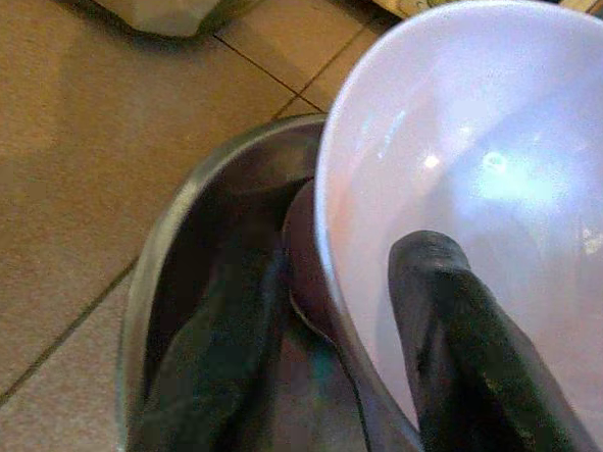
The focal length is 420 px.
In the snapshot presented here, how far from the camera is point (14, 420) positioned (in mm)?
96

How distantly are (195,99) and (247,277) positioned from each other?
0.119m

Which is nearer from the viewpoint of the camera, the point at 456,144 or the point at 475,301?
the point at 475,301

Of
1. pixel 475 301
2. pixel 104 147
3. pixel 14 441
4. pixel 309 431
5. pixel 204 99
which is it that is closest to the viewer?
pixel 475 301

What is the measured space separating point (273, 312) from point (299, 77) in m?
0.163

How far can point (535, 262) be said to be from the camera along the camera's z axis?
0.150 metres

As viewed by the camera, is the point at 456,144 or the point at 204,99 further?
the point at 204,99

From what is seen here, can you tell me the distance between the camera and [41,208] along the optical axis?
0.404 ft

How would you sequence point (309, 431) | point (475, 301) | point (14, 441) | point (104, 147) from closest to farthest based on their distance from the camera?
point (475, 301)
point (14, 441)
point (309, 431)
point (104, 147)

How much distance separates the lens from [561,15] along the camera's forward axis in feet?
0.399

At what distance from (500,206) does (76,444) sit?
5.93 inches

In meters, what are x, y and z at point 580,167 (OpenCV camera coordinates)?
(0.099, -0.021, 0.144)

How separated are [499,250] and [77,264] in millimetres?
141

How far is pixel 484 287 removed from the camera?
0.072 meters

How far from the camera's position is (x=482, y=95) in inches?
5.43

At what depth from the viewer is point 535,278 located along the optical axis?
0.149 meters

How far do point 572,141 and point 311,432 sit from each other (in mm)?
131

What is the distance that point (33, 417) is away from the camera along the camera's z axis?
0.321ft

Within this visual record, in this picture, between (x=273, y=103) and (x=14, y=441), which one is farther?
(x=273, y=103)

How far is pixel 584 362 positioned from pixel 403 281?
0.322 ft

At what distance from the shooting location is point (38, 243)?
0.118m

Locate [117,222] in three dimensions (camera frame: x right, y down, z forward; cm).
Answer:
(-5.7, -0.1, 12.9)

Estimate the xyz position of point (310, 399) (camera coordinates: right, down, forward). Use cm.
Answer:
(0.3, 5.3, 12.5)
